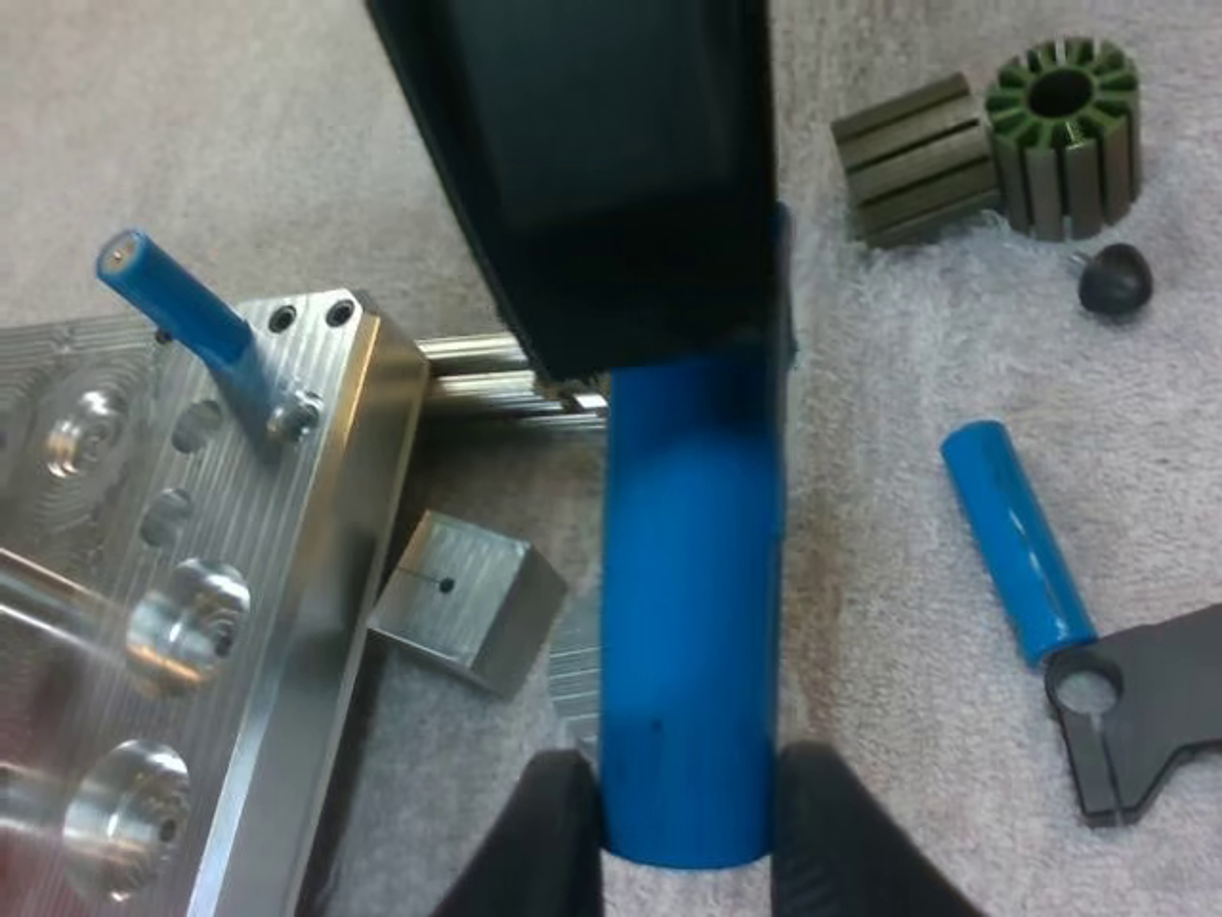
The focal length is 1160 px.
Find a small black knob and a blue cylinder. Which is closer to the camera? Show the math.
Small black knob: at (1116, 281), depth: about 31.6 cm
Blue cylinder: at (688, 612), depth: about 9.3 cm
Depths: 9.3 < 31.6
Closer to the camera: blue cylinder
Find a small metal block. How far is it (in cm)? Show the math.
Location: (459, 604)
Endpoints: (439, 666), (504, 535)
Size in the image = sqrt((504 - 439)^2 + (666 - 535)^2) = 146 px
True size: about 4.1 cm
Distance from the camera = focal length * true size / size in the image = 1160 * 4.1 / 146 = 32.6 cm
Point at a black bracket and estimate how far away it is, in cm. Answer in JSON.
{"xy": [1146, 709], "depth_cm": 26.6}
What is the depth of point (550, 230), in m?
0.102
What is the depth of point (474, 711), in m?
0.345
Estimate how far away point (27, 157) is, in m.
0.580
